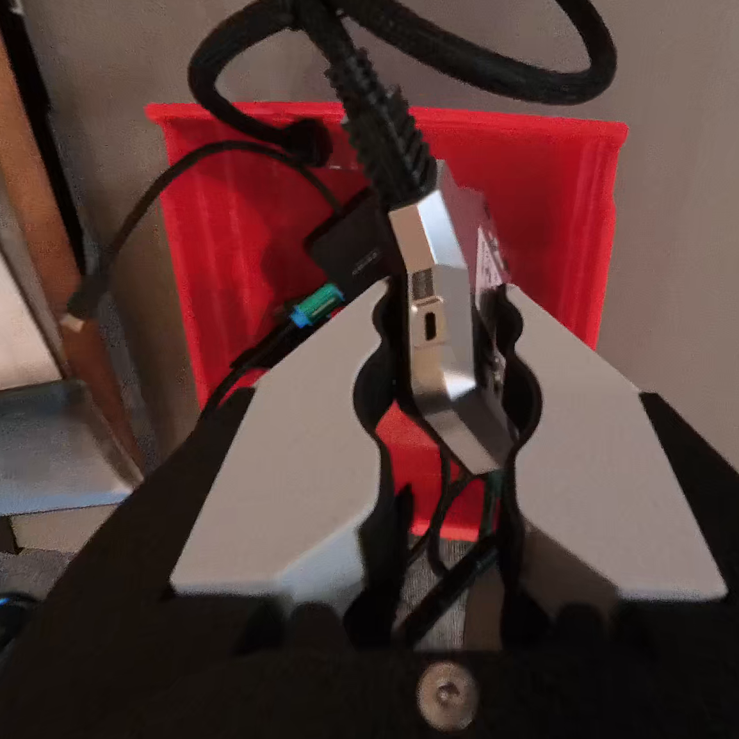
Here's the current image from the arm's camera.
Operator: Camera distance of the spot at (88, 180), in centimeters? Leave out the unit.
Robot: 38.1
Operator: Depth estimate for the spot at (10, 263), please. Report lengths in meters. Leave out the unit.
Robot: 0.368
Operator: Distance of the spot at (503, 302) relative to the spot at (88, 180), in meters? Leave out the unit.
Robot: 0.363
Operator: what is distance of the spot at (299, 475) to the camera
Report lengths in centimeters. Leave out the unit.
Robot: 8.1
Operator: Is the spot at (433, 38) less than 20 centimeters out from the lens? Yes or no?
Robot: Yes.
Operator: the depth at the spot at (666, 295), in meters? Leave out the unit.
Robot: 0.314
